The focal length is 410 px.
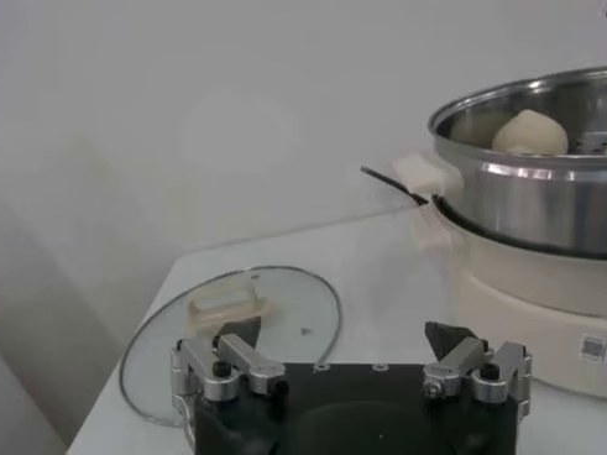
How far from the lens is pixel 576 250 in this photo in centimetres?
27.1

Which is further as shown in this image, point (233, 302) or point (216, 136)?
point (216, 136)

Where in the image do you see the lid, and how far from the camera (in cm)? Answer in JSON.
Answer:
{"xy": [297, 309], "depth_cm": 52.2}

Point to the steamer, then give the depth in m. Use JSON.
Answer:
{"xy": [580, 204], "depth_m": 0.257}

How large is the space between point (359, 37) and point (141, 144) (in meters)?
0.378

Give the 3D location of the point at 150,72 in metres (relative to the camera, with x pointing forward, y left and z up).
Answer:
(0.618, 0.229, 0.232)

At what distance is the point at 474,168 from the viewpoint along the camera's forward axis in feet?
0.998

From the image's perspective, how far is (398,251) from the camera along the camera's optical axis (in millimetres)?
598

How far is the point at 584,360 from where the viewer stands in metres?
0.308

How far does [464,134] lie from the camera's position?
0.437m

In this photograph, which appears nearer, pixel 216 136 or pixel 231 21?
pixel 231 21

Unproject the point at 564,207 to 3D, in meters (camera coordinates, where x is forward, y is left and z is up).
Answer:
(0.264, -0.175, 0.014)

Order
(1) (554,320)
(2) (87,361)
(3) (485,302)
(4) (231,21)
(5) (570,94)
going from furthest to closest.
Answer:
1. (2) (87,361)
2. (4) (231,21)
3. (5) (570,94)
4. (3) (485,302)
5. (1) (554,320)

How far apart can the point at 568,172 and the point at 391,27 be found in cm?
42.0

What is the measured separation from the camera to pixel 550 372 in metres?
0.331

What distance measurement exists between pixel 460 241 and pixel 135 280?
631 mm

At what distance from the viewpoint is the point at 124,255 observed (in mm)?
756

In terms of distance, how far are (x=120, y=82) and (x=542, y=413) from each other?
2.213 ft

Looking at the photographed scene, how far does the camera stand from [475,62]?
0.603 metres
